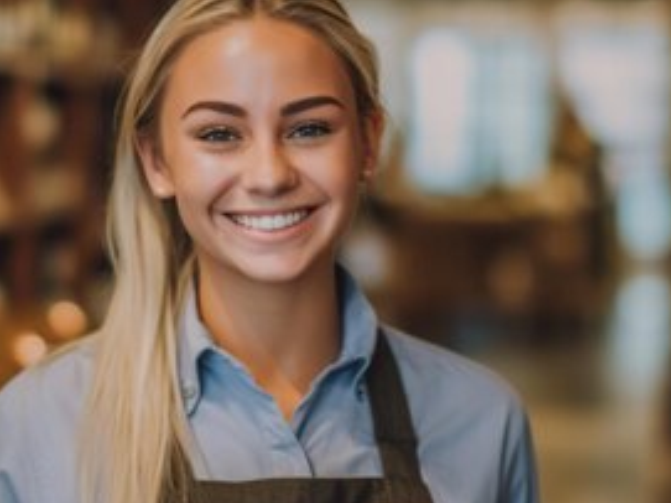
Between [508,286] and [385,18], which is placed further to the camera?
[385,18]

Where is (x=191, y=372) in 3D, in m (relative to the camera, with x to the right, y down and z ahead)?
(-0.15, 0.13, 2.02)

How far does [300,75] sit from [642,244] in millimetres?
20319

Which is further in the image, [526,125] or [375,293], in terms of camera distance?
[526,125]

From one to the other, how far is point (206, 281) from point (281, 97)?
0.24 meters

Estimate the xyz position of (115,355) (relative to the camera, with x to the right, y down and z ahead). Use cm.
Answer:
(-23, 11, 201)

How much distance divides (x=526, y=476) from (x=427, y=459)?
15 centimetres

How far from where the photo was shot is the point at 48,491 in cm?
196

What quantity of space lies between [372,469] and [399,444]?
0.13ft

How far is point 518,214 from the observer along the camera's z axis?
15.7m

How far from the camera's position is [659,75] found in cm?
2126

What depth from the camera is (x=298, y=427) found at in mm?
2033

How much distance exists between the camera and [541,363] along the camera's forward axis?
44.4 ft

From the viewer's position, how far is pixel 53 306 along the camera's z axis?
5.69m

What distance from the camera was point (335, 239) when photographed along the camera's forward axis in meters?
2.02

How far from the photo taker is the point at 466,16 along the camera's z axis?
20813 millimetres

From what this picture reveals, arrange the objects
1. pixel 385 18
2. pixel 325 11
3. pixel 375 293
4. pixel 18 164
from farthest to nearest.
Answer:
pixel 385 18 > pixel 375 293 > pixel 18 164 > pixel 325 11

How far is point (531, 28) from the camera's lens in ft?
68.2

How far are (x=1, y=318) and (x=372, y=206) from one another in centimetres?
950

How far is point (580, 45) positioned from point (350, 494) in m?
19.3

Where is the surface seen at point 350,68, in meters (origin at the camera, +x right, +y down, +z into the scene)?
(0.02, -0.19, 2.06)

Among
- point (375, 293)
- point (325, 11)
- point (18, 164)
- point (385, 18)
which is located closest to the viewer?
point (325, 11)

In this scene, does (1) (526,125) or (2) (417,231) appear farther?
(1) (526,125)
